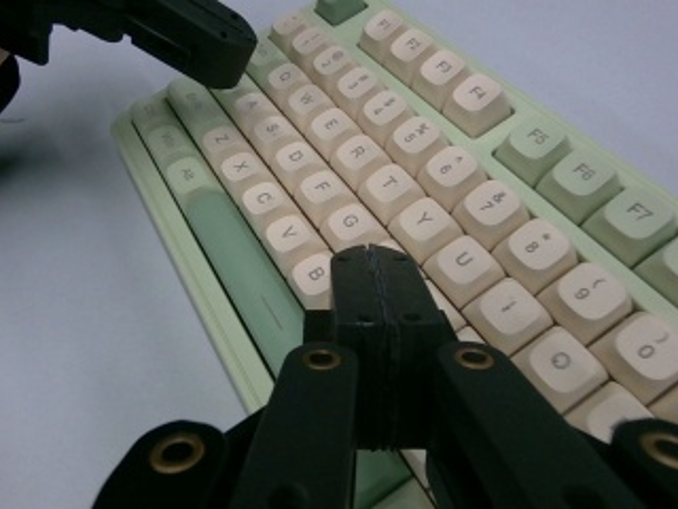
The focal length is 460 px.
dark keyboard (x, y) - Can't see any dark keyboard.
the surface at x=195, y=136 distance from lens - 18.9 cm.
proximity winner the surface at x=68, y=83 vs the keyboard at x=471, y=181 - The keyboard at x=471, y=181.
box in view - No.
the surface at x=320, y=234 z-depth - 15.9 cm.
